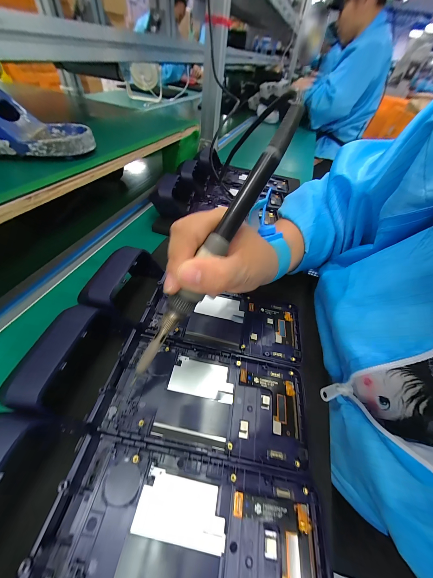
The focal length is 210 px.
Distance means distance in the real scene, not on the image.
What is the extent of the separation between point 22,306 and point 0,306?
1.8cm

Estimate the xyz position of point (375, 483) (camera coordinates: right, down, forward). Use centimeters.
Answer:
(11.6, 14.1, 15.3)

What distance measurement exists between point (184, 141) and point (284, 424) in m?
0.538

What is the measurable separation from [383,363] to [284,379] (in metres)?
0.090

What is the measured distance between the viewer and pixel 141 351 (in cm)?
20.2

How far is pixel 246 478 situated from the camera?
0.146m

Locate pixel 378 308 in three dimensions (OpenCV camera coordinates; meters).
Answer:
(0.115, 0.014, 0.149)

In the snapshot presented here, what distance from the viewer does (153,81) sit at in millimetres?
1165

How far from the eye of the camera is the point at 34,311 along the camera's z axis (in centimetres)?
23.9

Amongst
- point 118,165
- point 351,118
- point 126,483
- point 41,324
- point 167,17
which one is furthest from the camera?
point 351,118

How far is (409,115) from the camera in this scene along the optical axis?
1666 mm

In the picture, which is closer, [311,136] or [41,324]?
[41,324]

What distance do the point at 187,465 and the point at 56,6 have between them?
101.5 centimetres

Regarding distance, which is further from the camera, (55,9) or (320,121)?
(320,121)

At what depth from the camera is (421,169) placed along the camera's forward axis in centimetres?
14.1

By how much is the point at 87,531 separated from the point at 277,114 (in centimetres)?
143.8

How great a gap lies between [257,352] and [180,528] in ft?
0.436

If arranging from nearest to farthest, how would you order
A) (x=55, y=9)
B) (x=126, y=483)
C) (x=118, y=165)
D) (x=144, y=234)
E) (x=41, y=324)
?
1. (x=126, y=483)
2. (x=41, y=324)
3. (x=118, y=165)
4. (x=144, y=234)
5. (x=55, y=9)

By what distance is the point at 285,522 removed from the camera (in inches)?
5.28

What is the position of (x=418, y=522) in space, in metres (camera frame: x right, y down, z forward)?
(0.123, 0.142, 0.128)

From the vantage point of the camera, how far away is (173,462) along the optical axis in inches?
5.84

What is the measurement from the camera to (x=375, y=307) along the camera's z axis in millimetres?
151

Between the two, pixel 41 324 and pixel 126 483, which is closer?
pixel 126 483
